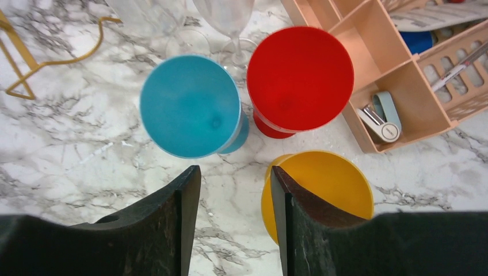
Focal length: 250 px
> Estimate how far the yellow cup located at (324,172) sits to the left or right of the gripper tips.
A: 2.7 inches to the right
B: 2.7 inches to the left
A
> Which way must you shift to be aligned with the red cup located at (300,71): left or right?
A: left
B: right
B
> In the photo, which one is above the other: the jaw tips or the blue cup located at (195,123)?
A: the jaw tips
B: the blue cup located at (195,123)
B
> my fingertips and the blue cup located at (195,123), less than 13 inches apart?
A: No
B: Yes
B
